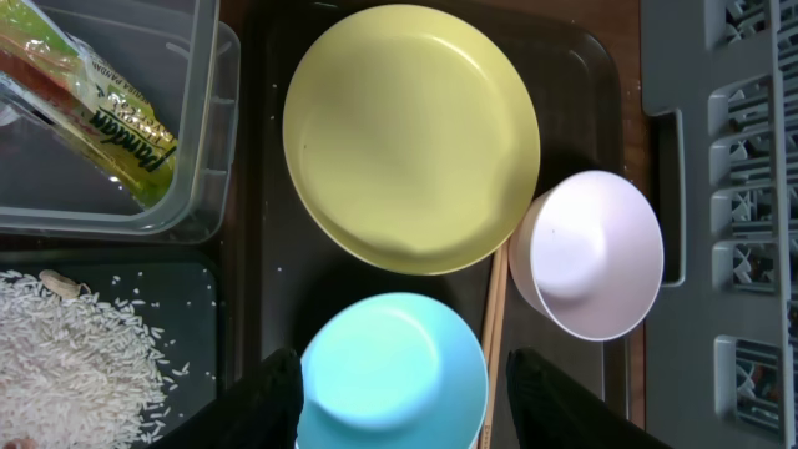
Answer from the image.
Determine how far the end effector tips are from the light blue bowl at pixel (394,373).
7.7 inches
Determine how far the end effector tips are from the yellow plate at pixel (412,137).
8.6 inches
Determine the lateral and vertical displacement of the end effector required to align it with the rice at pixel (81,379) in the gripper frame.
6.8 inches to the left, 3.9 inches down
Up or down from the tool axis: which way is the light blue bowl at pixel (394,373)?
down
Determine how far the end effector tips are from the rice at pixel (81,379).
8.6 inches
